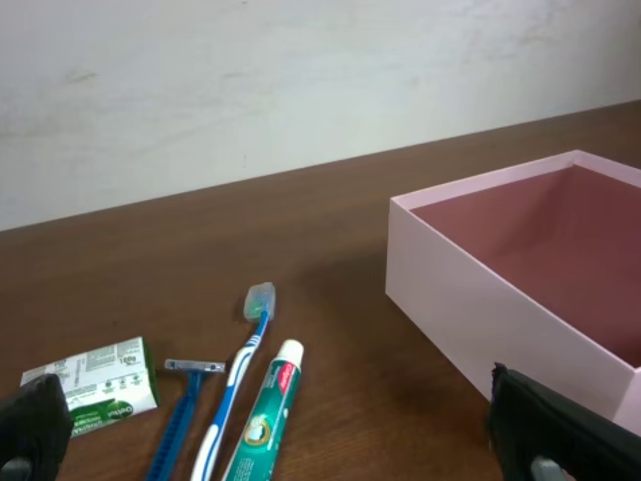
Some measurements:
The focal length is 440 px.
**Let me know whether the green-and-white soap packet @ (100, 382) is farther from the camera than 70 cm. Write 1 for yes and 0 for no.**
0

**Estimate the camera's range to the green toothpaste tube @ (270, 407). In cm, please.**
Roughly 26.9 cm.

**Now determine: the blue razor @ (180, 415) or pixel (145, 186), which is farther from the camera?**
Pixel (145, 186).

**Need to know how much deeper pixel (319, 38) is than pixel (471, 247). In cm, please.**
Roughly 17.1 cm.

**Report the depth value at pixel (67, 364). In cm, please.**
Roughly 29.0 cm.

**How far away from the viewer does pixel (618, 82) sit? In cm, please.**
Roughly 80.3 cm.

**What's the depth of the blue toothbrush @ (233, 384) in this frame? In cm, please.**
Roughly 29.5 cm.

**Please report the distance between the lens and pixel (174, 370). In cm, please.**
Roughly 32.2 cm.

